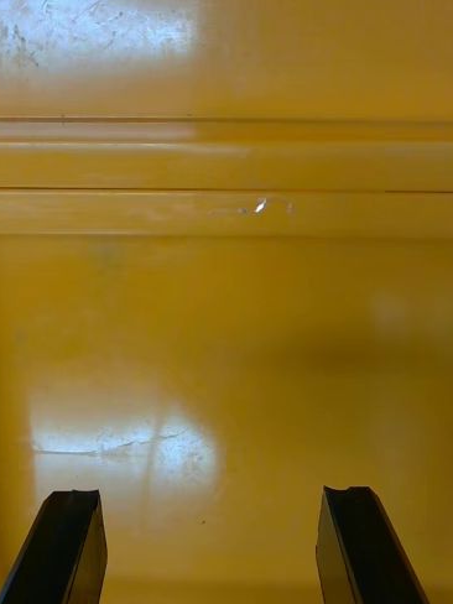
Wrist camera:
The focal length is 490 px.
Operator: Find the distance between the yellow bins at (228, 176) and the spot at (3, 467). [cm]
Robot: 21.9
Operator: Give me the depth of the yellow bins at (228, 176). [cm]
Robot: 14.9
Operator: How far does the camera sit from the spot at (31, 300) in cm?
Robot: 23.6
